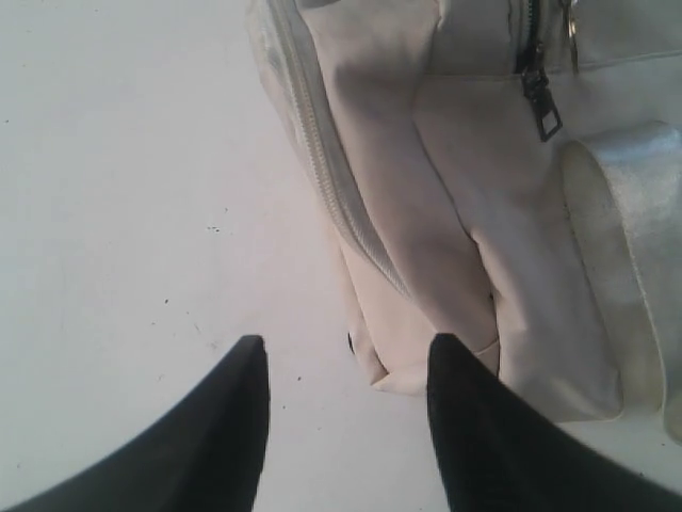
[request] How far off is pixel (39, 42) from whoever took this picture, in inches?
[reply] Its depth is about 18.2in.
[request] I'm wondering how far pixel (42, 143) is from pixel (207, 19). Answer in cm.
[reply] It comes to 16.6cm.
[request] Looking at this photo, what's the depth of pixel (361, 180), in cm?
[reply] Looks like 18.7cm.
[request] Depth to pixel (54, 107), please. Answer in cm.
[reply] 42.8cm, roughly.
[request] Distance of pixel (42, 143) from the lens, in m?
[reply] Pixel (42, 143) sits about 0.413m away.
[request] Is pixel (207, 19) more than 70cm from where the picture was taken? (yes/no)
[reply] No.
